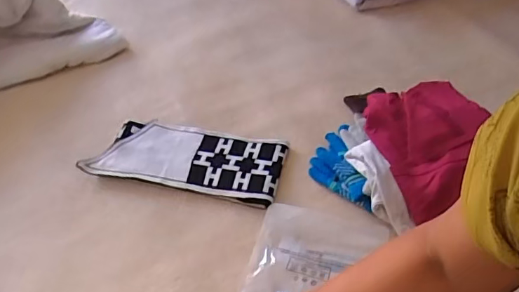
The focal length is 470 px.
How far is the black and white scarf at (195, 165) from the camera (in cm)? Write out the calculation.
Endpoints: (79, 161), (275, 196)
Actual span ≈ 31.5 cm
Span in pixels = √((275 - 79)² + (196 - 161)²) = 199 px
Depth = focal length × actual span / span in pixels = 470 × 31.5 / 199 = 74.4 cm
